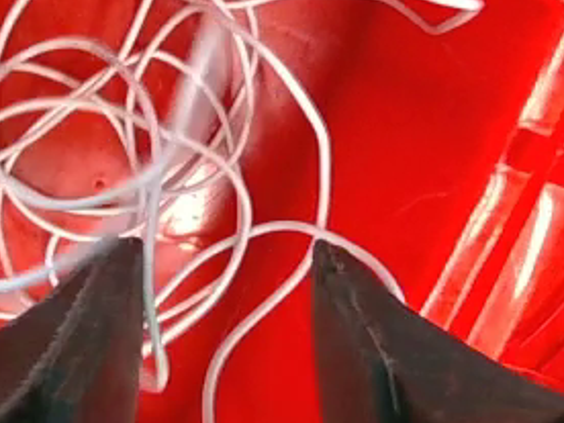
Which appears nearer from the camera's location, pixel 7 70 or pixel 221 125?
pixel 7 70

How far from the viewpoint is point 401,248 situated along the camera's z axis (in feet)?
0.524

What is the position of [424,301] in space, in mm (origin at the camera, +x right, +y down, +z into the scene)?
(26, 16, 151)

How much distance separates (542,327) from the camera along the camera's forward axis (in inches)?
10.02

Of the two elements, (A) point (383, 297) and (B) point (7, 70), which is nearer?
(A) point (383, 297)

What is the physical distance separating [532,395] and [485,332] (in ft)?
0.242

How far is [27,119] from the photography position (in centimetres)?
19.0

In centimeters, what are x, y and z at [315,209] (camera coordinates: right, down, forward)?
(0.8, -0.1, 20.0)

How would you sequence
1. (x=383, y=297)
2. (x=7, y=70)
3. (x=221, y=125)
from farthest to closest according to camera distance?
(x=221, y=125)
(x=7, y=70)
(x=383, y=297)

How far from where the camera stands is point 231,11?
192 millimetres

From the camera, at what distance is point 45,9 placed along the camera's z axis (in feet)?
0.594

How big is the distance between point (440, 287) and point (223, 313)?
0.277 ft

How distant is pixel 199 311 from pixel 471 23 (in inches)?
4.20

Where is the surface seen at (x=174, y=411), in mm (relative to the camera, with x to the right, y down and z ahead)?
(-30, 56, 228)

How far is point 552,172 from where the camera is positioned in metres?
0.143

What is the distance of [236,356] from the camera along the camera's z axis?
21.2 cm

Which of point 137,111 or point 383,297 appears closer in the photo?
point 383,297

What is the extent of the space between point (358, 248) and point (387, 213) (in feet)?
0.038

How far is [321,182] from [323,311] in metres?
0.075

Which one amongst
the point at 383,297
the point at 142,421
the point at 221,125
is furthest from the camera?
the point at 142,421

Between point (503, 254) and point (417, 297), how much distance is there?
0.017m

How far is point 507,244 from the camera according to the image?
5.78 inches

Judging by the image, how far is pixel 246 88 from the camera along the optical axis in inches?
7.84
